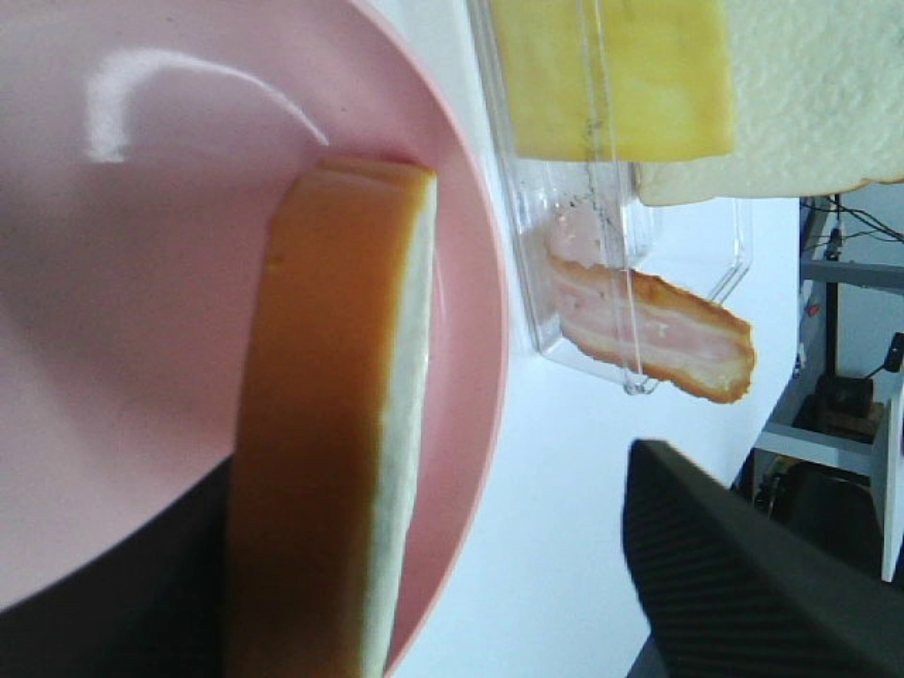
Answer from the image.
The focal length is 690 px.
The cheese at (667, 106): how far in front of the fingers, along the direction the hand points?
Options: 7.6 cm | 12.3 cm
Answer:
12.3 cm
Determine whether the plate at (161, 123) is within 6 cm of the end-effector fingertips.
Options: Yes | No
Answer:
No
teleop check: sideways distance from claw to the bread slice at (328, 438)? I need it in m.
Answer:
left: 0.014 m
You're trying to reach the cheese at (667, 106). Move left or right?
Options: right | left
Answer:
right
